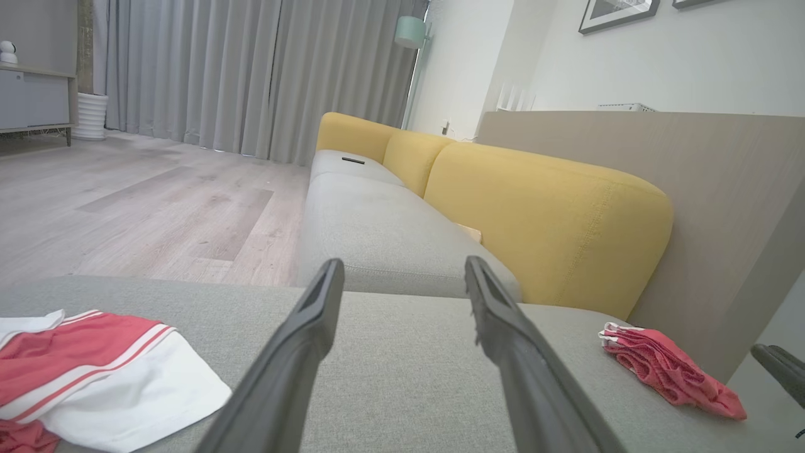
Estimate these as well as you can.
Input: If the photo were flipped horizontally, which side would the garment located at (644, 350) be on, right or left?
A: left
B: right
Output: A
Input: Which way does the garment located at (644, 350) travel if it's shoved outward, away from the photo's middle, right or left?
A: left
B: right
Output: B
